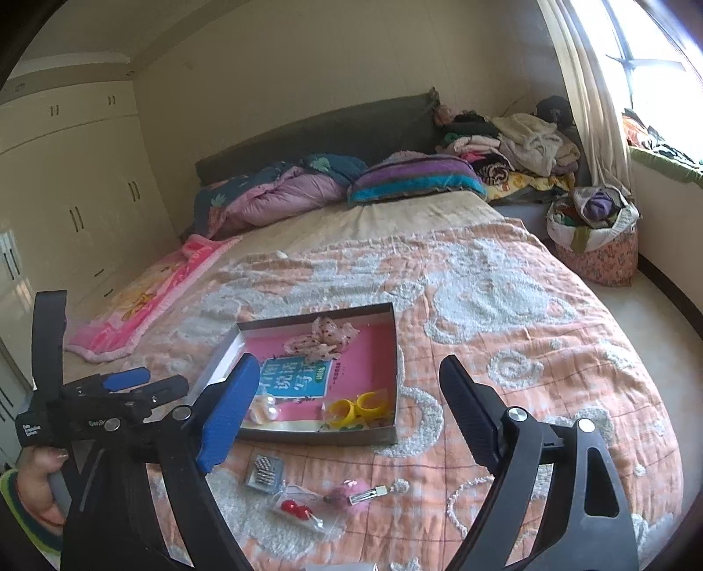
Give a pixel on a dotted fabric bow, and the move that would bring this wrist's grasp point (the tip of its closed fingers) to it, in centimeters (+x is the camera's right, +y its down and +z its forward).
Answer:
(323, 338), offset (-4.1, 4.3, 28.7)

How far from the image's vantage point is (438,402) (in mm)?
283

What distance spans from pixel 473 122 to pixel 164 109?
114.46 inches

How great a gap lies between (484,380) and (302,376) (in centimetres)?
24.9

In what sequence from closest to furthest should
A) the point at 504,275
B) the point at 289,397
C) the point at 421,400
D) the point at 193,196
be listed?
the point at 421,400, the point at 289,397, the point at 504,275, the point at 193,196

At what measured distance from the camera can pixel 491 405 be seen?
0.08 m

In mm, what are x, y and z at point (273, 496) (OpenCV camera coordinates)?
(-83, 229, 222)

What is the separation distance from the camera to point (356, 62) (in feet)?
5.35

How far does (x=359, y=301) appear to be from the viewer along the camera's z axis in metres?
0.53

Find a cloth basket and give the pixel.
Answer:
(593, 233)

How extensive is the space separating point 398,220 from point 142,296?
109.2 cm

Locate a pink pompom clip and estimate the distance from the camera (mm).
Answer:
[356, 494], 190 mm

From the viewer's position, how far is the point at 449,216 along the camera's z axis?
827 mm

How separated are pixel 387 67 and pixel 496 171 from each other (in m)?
1.28

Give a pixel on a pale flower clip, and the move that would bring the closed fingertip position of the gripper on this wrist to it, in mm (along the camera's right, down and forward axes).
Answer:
(264, 411), offset (-108, 119, 175)

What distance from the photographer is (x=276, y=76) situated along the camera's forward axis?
1.75 m

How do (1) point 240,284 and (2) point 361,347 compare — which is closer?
(2) point 361,347

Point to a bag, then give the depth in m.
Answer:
(358,406), 0.289 m

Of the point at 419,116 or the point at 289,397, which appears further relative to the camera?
the point at 419,116

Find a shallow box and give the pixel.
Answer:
(391, 352)

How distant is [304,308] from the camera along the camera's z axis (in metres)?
0.55

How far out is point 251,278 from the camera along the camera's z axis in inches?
28.80

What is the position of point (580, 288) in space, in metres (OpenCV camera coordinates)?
(0.419, 0.001, 0.356)
